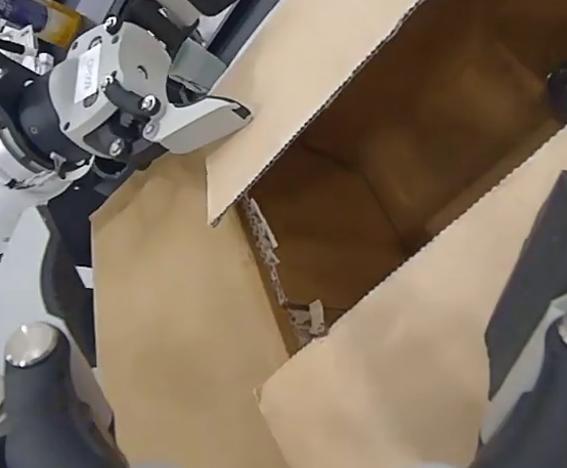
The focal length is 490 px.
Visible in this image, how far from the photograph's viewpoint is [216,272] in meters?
0.259

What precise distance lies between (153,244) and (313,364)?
0.456ft

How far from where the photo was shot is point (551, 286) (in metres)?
0.083

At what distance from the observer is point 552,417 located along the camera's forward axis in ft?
0.226

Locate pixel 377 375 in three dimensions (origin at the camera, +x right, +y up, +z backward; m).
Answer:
(0.033, -0.051, -0.184)

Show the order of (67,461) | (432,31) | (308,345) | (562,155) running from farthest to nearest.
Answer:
1. (432,31)
2. (308,345)
3. (562,155)
4. (67,461)

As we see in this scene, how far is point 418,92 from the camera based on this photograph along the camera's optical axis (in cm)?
32.8

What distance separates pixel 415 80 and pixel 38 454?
0.994 feet

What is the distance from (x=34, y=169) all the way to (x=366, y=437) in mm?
239

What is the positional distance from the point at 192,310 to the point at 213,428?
0.056m

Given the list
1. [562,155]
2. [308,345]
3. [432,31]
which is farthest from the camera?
[432,31]

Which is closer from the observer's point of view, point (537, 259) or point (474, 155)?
point (537, 259)

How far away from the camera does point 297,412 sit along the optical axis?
0.208 m

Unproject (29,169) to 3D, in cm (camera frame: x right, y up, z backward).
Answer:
(-15.1, 3.7, -30.2)

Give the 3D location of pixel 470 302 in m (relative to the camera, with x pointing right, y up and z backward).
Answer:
(0.060, -0.023, -0.162)

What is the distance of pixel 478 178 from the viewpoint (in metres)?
0.329

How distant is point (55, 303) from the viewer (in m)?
0.094

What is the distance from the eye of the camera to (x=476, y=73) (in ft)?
1.031

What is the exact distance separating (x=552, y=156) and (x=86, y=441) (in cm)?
14.1

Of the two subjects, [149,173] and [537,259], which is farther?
[149,173]

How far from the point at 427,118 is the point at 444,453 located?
0.235 m

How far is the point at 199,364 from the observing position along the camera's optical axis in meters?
0.249

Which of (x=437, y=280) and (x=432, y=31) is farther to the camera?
(x=432, y=31)
